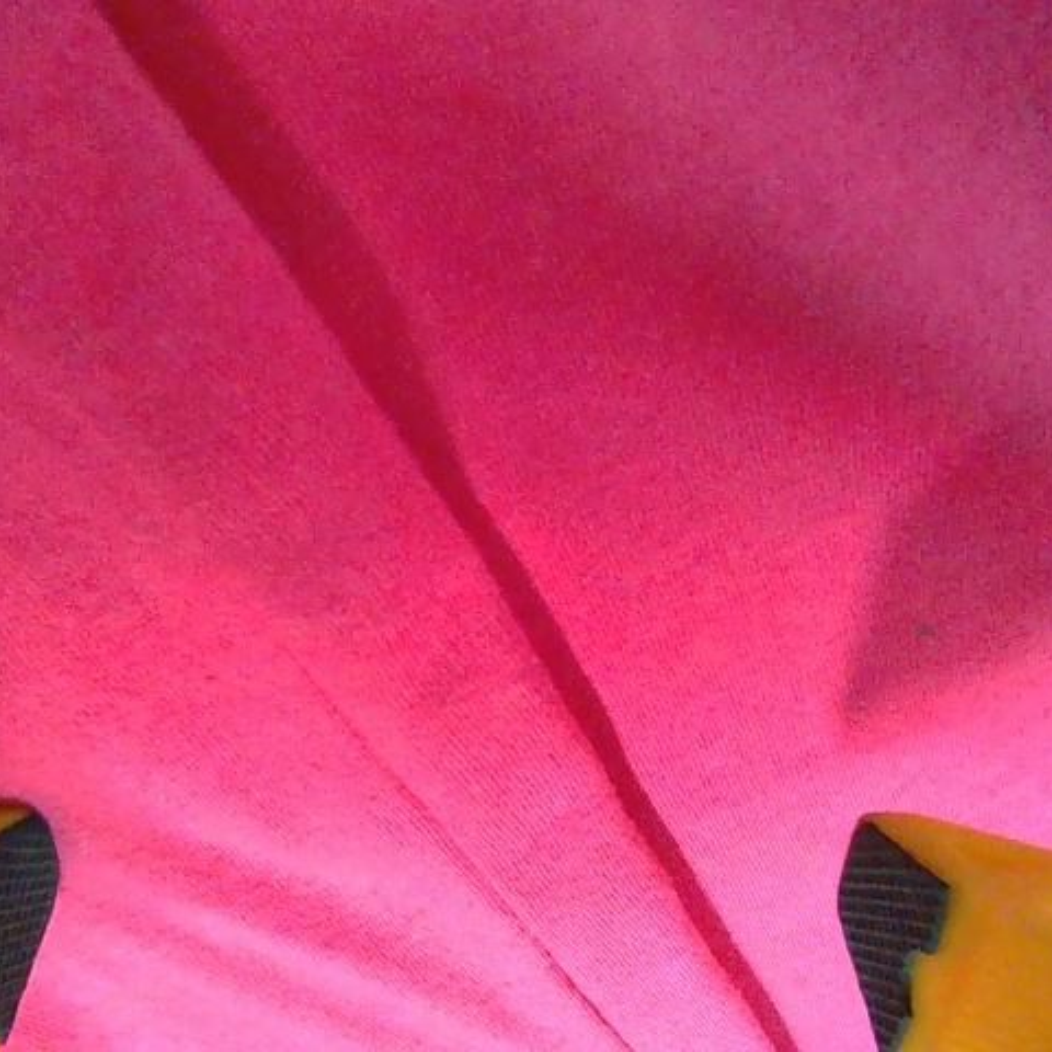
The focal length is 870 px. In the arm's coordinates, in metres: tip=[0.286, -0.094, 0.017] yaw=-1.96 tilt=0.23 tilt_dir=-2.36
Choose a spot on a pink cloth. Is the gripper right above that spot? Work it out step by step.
Pink cloth: at (463, 470)
Where the gripper would land: (425, 790)
Gap right in the picture ≈ 0.004 m
Gap up in the picture ≈ 0.041 m
Picture right, in the arm's axes = (cos(yaw), sin(yaw)) = (cos(-1.96), sin(-1.96)) = (-0.379, -0.925)
Picture up, in the arm's axes = (-sin(yaw), cos(yaw)) = (0.925, -0.379)
Move = gap right · picture right + gap up · picture up = 0.004 · (-0.379, -0.925) + 0.041 · (0.925, -0.379) = (0.036, -0.019) m
New position = tip + move = (0.286, -0.094) + (0.036, -0.019) = (0.322, -0.113) m
Distance to move = √(0.036² + (-0.019)²) = 0.041 m
Lined up (within 0.02 m)? 0.041 ≥ 0.02, so no
